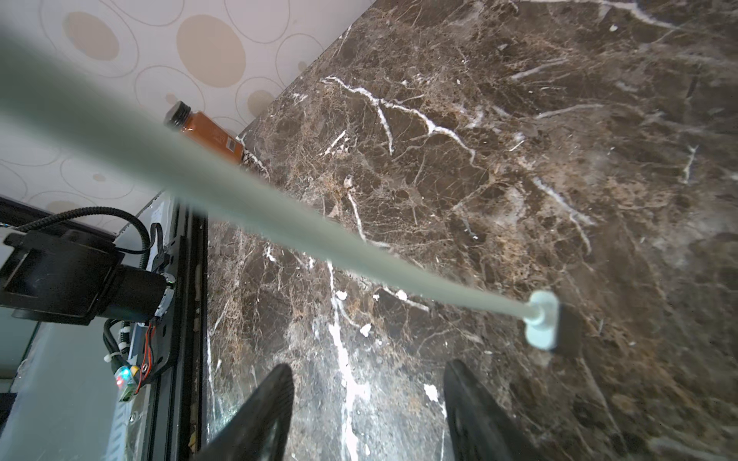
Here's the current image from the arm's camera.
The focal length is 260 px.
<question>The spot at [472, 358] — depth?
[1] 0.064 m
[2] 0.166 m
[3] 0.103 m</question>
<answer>2</answer>
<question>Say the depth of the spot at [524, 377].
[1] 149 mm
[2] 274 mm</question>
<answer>1</answer>
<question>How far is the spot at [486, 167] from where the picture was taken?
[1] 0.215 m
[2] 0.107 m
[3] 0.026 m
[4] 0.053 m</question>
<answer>1</answer>
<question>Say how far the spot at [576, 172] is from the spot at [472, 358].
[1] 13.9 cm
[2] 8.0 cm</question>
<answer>1</answer>
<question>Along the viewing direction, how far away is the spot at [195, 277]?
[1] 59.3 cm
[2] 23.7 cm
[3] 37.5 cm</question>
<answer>3</answer>
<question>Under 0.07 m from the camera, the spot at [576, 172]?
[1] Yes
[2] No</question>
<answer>2</answer>
